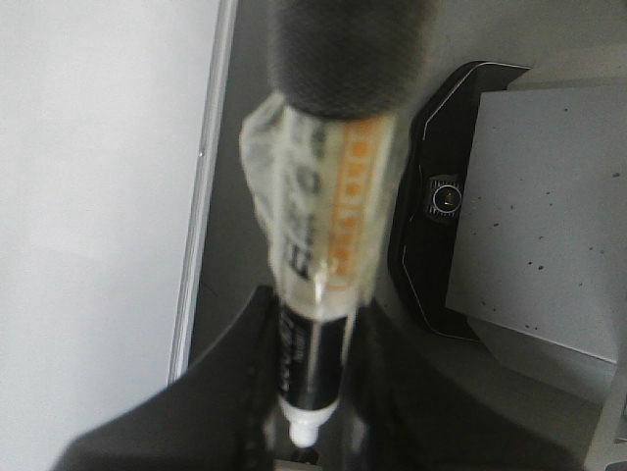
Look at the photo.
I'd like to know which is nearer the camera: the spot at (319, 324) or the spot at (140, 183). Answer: Closer: the spot at (319, 324)
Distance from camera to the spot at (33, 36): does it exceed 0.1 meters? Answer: Yes
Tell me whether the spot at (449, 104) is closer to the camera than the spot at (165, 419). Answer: No
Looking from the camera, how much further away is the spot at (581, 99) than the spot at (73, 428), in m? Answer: Approximately 0.270 meters.
